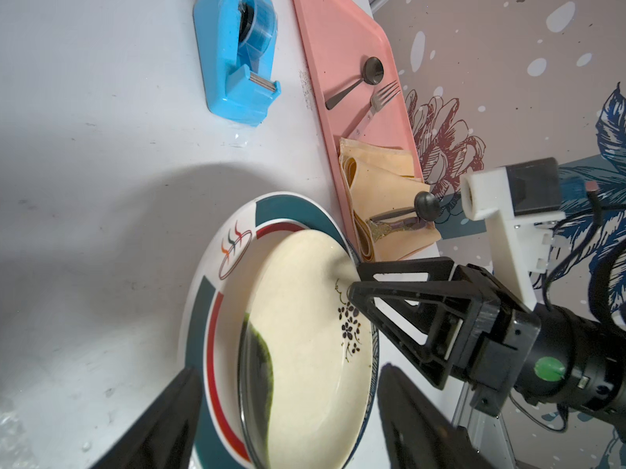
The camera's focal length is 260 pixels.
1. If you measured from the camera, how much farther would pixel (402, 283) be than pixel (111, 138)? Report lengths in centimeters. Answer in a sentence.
It's 5.7 cm deeper.
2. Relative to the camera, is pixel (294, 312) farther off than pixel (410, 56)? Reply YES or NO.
NO.
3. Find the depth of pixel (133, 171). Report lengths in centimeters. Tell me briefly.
Maybe 14.4 cm.
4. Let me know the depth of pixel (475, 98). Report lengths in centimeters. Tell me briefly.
About 51.9 cm from the camera.
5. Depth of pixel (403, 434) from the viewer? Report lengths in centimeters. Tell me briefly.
Looks like 8.1 cm.
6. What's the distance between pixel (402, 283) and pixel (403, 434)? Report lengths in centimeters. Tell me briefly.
12.2 cm or so.
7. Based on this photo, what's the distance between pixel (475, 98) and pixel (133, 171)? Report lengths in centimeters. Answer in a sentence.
It's about 59.0 cm.
